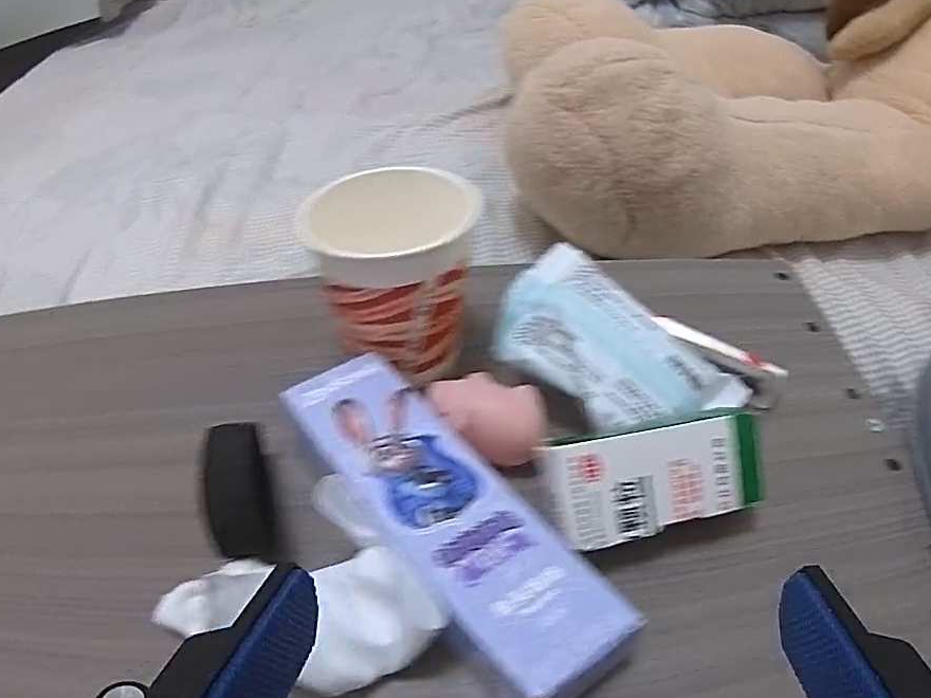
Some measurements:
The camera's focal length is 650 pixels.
Question: Imagine wiping the image blank with a sideways stroke beginning at the left border. Does the toothpaste box located at (616,488) vanish ahead of the centre point?
Answer: no

Question: If a tool must reach the blue-white packet located at (569,325) from the side facing the red-patterned paper cup located at (387,234), is that right or left, from the camera's view?
Answer: left

Question: The toothpaste box located at (616,488) sits toward which compass direction, west or east, if this photo was taken with the camera level and looking south?
Answer: west

Question: After rotating the picture half a turn, is the red-patterned paper cup located at (387,234) on the left or right of the blue-white packet located at (569,325)?
Answer: right

